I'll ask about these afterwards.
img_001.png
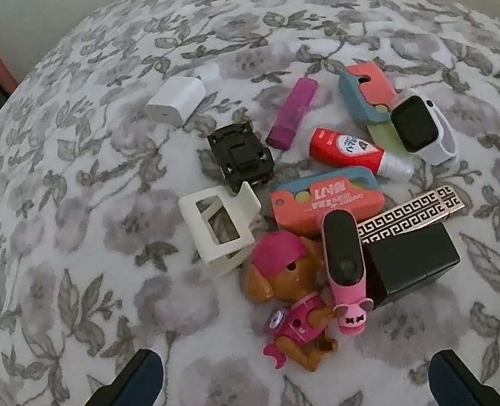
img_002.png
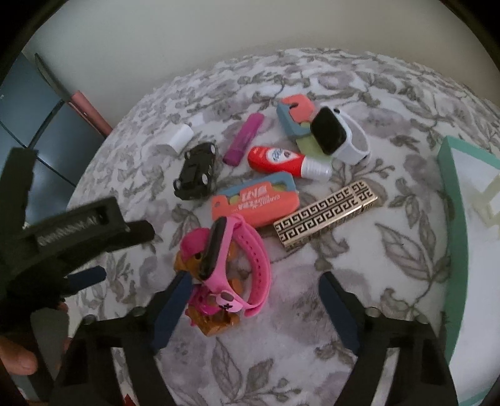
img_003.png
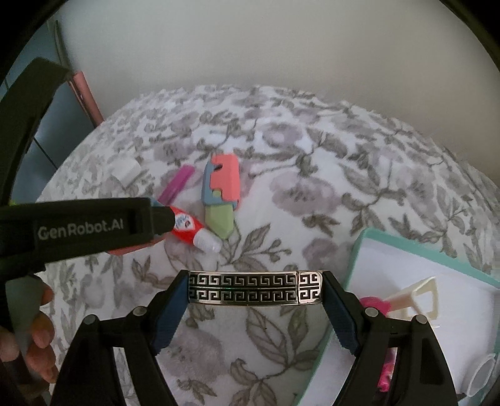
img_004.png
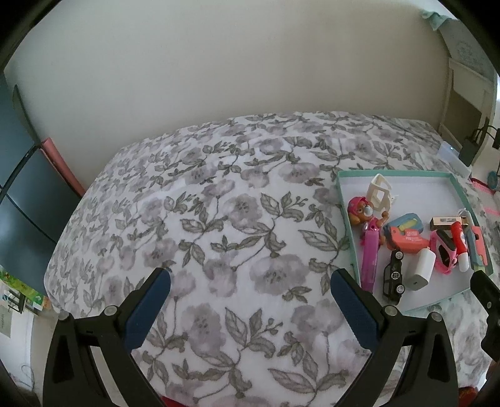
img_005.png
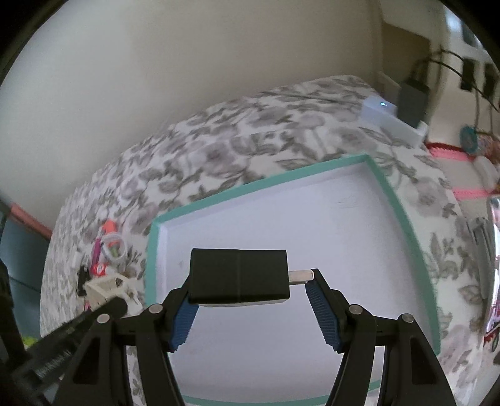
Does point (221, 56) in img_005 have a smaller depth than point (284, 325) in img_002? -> no
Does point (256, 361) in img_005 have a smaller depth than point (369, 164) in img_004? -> yes
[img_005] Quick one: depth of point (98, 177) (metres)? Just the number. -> 0.480
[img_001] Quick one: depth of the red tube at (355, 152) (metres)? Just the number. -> 0.204
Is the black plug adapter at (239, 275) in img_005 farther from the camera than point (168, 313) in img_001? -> no
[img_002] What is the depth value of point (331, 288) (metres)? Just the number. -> 0.086
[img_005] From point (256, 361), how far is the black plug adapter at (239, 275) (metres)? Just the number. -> 0.128
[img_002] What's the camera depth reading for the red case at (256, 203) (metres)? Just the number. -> 0.142
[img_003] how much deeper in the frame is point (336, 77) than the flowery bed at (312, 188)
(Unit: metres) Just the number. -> 0.095
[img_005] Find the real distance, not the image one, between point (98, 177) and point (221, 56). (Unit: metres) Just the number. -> 0.528
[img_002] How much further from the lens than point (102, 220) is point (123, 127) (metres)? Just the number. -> 0.379
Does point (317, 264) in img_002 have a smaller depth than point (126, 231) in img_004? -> yes
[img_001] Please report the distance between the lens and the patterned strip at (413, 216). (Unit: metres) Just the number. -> 0.177
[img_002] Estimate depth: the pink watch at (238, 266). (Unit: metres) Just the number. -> 0.148
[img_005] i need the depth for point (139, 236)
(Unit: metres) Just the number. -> 0.278
